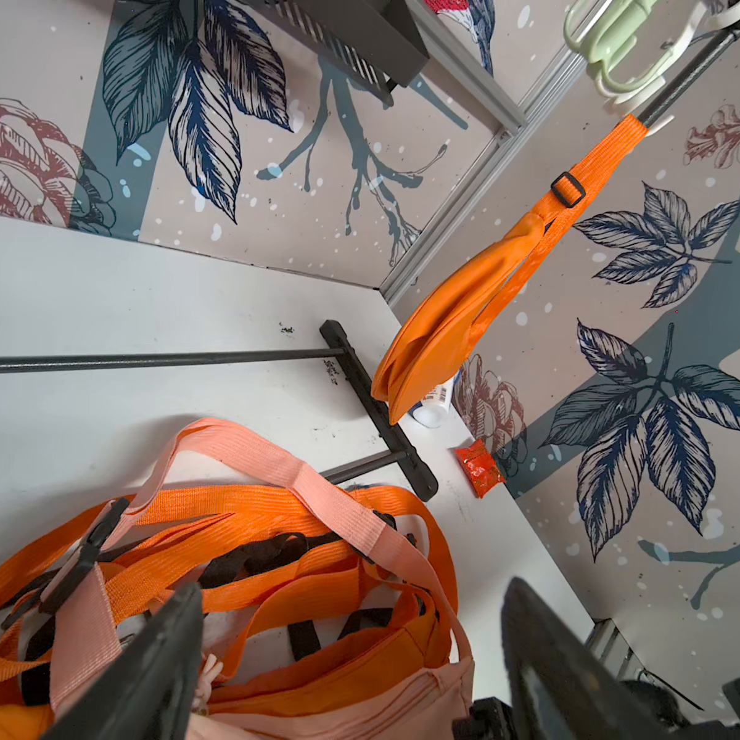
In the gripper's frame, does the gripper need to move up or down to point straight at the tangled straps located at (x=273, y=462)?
down
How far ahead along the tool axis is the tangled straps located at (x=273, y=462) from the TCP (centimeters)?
29.3
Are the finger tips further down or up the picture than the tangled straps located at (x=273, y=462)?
down
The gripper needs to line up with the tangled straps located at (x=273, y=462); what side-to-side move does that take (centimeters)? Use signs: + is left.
+8.2
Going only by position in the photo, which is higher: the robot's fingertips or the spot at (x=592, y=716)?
the robot's fingertips
